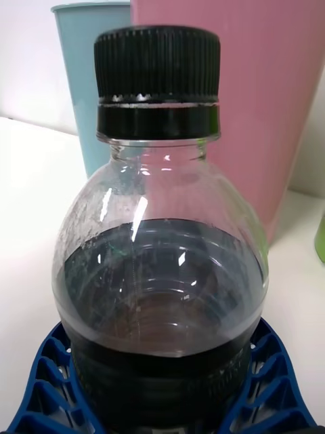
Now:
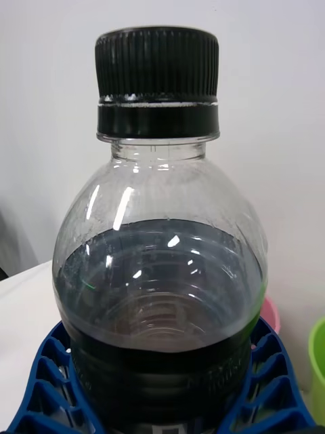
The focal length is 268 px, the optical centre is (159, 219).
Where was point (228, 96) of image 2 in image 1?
out of view
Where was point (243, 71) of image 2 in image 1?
out of view
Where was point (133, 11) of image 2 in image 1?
out of view
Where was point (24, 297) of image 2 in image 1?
out of view
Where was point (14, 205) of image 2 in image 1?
out of view
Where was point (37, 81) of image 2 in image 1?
out of view
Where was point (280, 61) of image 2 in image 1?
out of view
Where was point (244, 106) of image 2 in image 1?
out of view
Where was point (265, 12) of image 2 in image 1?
out of view
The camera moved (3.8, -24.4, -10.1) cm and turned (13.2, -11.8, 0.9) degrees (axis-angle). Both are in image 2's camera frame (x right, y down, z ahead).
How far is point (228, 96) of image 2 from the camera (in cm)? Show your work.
Match in image 1: out of view, so can't triangulate
Estimated depth ≈ 37.4 cm
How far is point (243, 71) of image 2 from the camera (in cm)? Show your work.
Match in image 1: out of view, so can't triangulate
Estimated depth ≈ 34.6 cm
